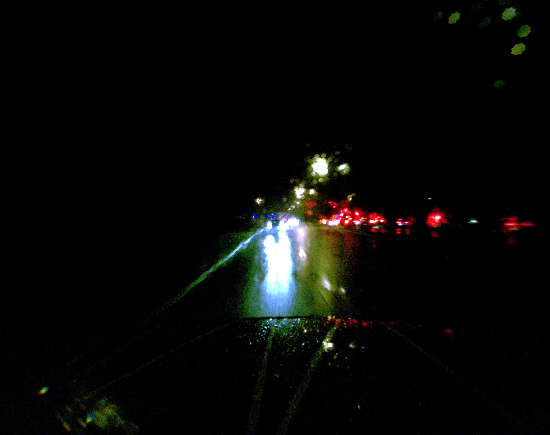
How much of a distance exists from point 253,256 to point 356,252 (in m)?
4.99

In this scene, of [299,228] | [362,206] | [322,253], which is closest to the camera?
[322,253]

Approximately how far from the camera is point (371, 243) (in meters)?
12.7

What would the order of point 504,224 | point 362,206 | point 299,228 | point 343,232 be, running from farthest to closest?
point 362,206, point 299,228, point 343,232, point 504,224

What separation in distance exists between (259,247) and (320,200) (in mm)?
43358

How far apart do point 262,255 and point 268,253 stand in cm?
39

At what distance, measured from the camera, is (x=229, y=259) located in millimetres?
8462

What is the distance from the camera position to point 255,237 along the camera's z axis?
1826cm

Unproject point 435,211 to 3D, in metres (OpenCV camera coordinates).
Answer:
(43.98, -2.41, 53.39)

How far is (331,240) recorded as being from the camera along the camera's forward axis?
14.7m

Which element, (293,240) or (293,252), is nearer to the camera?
(293,252)

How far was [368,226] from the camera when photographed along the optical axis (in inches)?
1160

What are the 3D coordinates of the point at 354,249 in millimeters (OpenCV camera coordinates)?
(4067, 1574, 10065)

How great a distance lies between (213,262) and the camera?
6.93 metres

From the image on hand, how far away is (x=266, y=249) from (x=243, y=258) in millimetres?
2819

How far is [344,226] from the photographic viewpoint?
102ft

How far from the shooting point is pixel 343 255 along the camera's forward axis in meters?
8.67

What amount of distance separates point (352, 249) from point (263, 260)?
507 cm

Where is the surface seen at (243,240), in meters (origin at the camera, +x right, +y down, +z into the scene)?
(-2.36, 1.50, 13.93)

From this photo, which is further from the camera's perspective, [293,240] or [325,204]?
[325,204]

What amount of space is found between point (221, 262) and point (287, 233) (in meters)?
16.9

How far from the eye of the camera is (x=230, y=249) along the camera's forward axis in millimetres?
9868

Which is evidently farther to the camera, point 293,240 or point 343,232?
point 343,232
